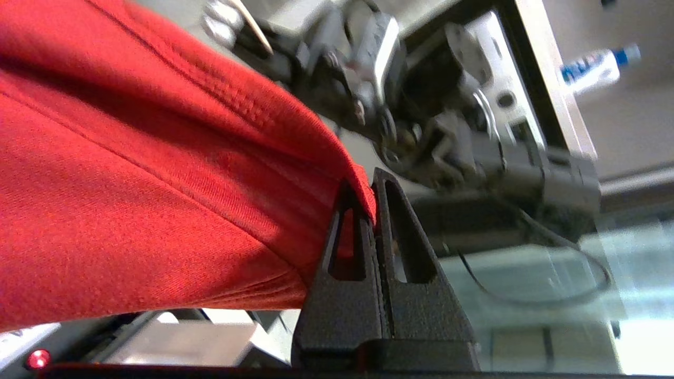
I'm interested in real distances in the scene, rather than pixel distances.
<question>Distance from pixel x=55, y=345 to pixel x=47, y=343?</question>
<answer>My estimate is 1 centimeter.</answer>
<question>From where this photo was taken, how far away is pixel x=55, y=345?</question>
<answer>The depth is 52 centimeters.</answer>
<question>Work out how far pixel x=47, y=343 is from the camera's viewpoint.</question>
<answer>Roughly 51 centimeters from the viewpoint.</answer>
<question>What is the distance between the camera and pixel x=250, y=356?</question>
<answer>Somewhere near 28 centimeters.</answer>
